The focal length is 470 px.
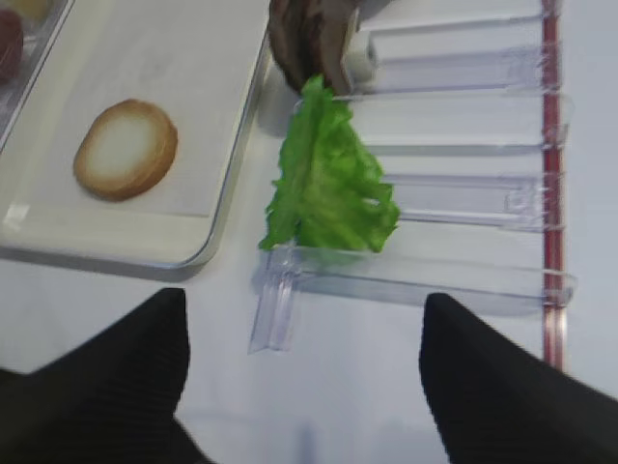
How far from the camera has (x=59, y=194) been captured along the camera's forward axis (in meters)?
0.44

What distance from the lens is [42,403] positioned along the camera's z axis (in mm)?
65

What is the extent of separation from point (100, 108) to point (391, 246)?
12.76 inches

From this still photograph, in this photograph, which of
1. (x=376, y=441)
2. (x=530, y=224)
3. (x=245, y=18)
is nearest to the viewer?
(x=376, y=441)

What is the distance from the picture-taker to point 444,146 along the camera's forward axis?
34.0 cm

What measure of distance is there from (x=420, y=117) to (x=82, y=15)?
0.40 metres

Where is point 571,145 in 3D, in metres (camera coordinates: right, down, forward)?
(0.170, -0.047, 0.313)

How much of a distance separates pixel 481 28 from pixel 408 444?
12.00 inches

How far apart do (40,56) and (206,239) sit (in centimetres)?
30.3

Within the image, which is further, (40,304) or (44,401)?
(40,304)

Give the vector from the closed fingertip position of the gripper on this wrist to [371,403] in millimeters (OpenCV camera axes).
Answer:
(37, 88, 166)

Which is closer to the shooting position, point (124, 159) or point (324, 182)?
point (324, 182)

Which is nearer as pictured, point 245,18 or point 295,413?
point 295,413

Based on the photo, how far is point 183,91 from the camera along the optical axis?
0.44m

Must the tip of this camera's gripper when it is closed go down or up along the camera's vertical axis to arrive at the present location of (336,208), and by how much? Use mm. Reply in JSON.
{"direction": "up", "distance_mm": 31}

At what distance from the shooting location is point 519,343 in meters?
0.28

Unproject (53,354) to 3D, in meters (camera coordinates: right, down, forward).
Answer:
(-0.204, 0.108, 0.376)

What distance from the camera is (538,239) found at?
0.29 metres

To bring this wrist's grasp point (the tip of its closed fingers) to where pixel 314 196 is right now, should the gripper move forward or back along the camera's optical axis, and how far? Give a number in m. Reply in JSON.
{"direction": "forward", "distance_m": 0.172}

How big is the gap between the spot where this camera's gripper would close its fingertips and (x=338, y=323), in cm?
19.7

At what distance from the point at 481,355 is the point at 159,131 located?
37.1 centimetres

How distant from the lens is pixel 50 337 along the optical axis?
0.38m

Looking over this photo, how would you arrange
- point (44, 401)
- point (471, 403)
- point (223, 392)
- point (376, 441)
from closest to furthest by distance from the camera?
point (44, 401), point (471, 403), point (376, 441), point (223, 392)

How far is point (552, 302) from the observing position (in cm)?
27.9

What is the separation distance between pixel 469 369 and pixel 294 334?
237 millimetres

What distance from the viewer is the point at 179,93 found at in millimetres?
442

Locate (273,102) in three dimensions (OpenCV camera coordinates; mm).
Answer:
(-33, -99, 407)
